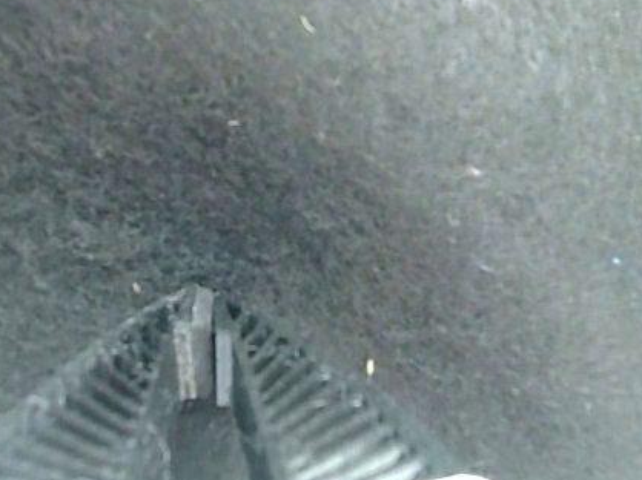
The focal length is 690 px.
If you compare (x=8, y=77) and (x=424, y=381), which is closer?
(x=8, y=77)

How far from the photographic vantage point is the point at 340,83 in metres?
0.12

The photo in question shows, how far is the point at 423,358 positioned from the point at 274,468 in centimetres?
5.7

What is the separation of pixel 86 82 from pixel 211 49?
21 mm

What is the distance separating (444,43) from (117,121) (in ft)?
0.19

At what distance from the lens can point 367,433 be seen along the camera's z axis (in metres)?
0.09

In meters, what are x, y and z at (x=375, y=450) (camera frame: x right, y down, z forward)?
(0.007, 0.026, 0.090)

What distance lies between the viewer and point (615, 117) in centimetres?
12.7

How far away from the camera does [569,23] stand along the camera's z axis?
0.391 ft

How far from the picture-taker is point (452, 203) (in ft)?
0.42

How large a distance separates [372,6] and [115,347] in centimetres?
6.9

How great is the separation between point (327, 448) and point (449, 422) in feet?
0.20

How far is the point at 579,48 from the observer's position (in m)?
0.12

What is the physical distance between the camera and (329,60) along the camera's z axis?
117mm

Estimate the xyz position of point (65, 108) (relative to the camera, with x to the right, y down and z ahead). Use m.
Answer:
(-0.042, -0.022, 0.110)

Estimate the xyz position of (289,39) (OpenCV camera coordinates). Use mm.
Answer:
(-5, -34, 115)

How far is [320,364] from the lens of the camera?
0.339 feet

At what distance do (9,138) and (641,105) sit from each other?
0.358 ft

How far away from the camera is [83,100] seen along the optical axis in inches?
4.34
